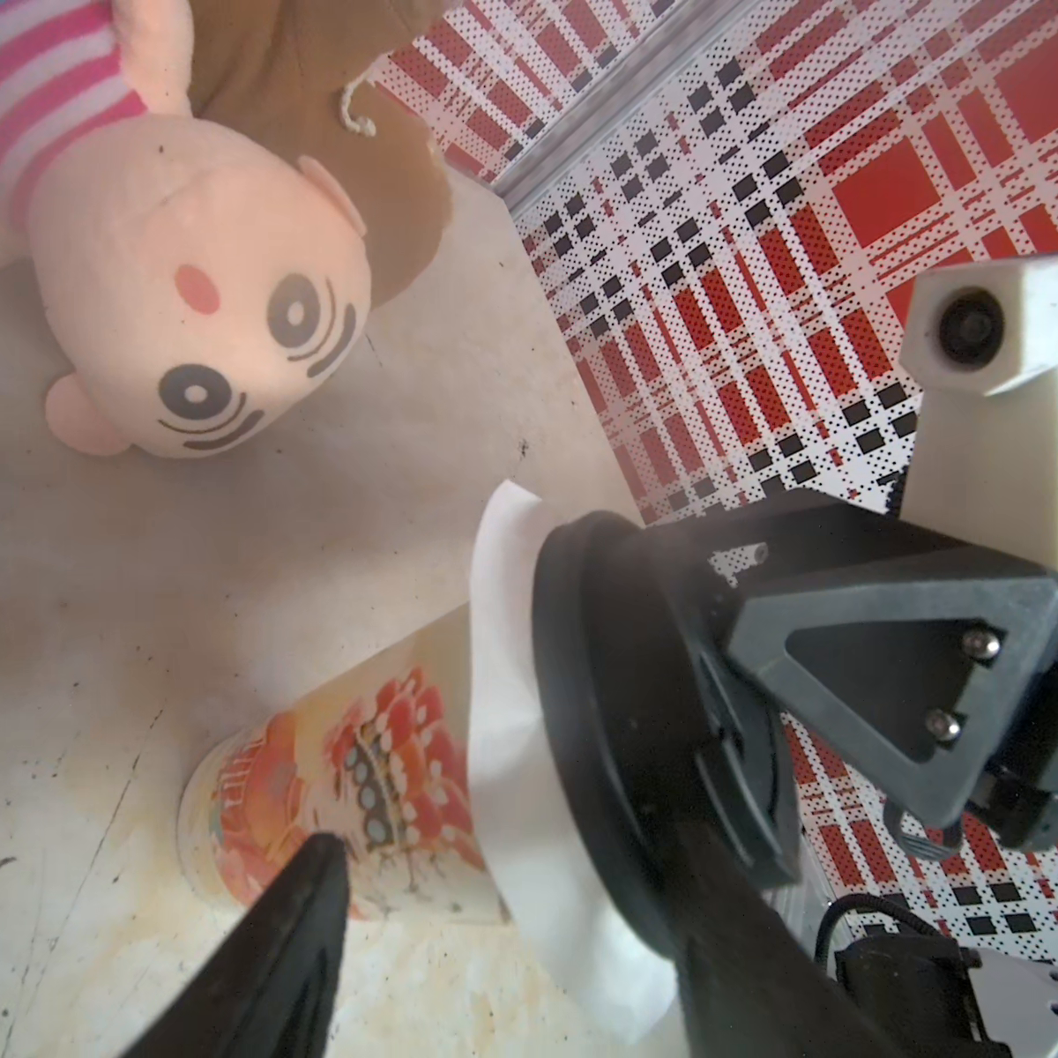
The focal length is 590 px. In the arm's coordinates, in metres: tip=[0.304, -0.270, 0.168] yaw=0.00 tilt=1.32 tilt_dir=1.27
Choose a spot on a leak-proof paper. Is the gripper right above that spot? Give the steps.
Leak-proof paper: at (512, 724)
Spot straight below the gripper: (100, 955)
Gap right in the picture ≈ 0.000 m
Gap up in the picture ≈ 0.020 m
Picture right, in the arm's axes = (cos(yaw), sin(yaw)) = (cos(0.00), sin(0.00)) = (1.000, 0.000)
Picture up, in the arm's axes = (-sin(yaw), cos(yaw)) = (0.000, 1.000)
Move = gap right × picture right + gap up × picture up = 0.000 × (1.000, 0.000) + 0.020 × (0.000, 1.000) = (0.000, 0.020) m
New position = tip + move = (0.304, -0.270) + (0.000, 0.020) = (0.304, -0.250) m
Distance to move = √(0.000² + 0.020²) = 0.02000 m
Lined up (within 0.02 m)? 0.02000 ≥ 0.02, so no
